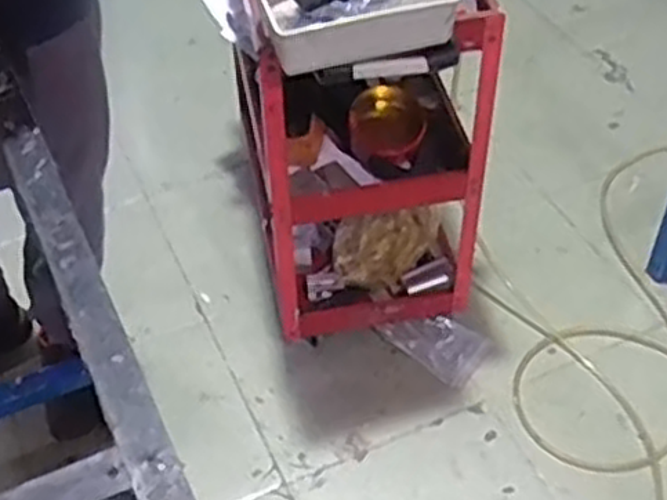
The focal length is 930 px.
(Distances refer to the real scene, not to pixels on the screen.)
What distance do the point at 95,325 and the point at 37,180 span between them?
22.1 centimetres

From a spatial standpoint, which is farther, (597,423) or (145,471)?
(597,423)

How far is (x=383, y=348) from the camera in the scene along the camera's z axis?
5.860 feet

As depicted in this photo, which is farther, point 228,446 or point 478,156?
point 228,446

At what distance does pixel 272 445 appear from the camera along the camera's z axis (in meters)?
1.66

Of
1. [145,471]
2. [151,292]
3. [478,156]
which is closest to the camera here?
[145,471]

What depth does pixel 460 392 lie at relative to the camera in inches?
68.50

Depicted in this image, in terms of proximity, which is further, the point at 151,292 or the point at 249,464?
the point at 151,292

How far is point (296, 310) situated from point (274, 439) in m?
0.25

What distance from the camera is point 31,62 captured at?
3.796 feet

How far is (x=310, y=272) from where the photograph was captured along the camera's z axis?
184.7cm

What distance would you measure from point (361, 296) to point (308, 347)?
0.465 feet

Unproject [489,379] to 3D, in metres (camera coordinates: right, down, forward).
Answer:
(0.292, 0.242, 1.746)

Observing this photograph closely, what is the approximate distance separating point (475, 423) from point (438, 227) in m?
0.39

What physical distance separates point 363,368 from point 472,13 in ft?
2.39

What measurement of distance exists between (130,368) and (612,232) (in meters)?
1.42

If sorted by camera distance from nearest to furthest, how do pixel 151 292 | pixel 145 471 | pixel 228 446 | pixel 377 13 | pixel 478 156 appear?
pixel 145 471
pixel 377 13
pixel 478 156
pixel 228 446
pixel 151 292

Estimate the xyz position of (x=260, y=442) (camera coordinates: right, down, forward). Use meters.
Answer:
(-0.133, 0.348, 1.671)

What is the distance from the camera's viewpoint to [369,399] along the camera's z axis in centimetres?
178.0

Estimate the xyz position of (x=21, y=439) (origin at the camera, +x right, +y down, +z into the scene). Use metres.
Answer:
(-0.566, 0.345, 1.662)

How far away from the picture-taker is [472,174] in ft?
5.09

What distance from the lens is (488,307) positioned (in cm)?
187.7

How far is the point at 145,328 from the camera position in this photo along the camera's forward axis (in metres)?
1.79
